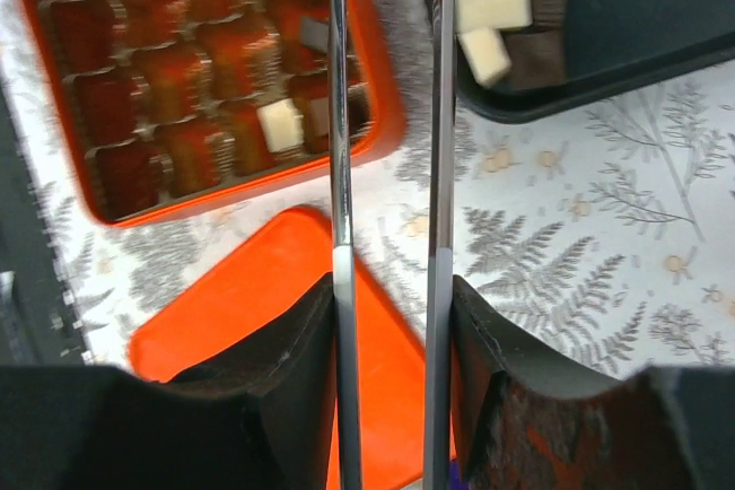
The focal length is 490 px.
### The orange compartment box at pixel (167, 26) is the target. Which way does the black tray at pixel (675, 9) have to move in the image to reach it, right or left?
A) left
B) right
A)

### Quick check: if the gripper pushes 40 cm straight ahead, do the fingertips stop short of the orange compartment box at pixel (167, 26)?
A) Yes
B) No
B)

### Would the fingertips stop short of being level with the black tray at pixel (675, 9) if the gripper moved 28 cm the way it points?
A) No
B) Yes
A)

